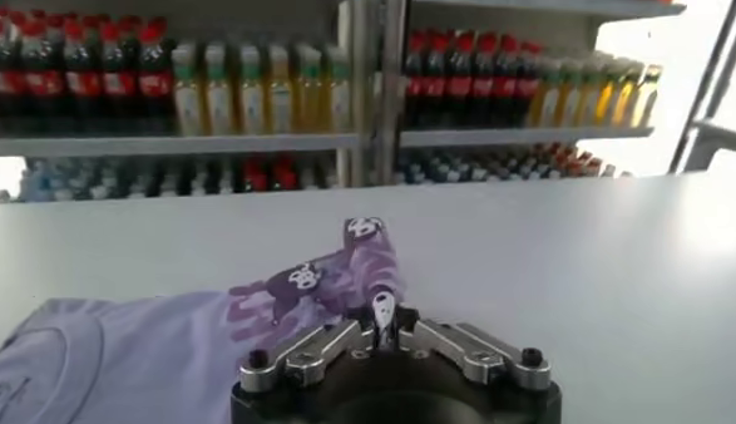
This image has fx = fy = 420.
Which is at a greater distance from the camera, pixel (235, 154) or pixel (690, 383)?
Pixel (235, 154)

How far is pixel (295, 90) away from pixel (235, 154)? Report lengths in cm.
30.6 cm

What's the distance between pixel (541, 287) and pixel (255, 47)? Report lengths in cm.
89.4 cm

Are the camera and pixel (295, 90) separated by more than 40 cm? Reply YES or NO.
YES

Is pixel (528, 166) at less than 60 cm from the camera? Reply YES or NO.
NO

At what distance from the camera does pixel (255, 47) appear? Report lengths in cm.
100.2 cm

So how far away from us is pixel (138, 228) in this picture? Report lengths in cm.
42.0 cm

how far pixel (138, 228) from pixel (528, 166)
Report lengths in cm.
119.4 cm

